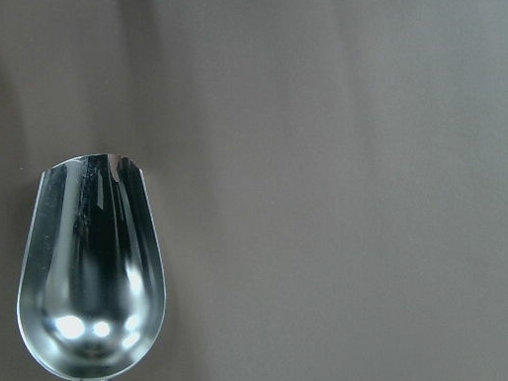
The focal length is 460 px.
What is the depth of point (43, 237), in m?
0.31
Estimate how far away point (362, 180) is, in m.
0.33
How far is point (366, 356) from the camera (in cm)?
33.1
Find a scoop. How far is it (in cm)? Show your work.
Location: (92, 276)
Edges: (19, 285), (165, 285)
Size in pixels = 165 − 19 = 146 px
Actual size ≈ 9.7 cm
Distance = focal length × actual size ÷ size in pixels = 460 × 9.7 ÷ 146 = 30.6 cm
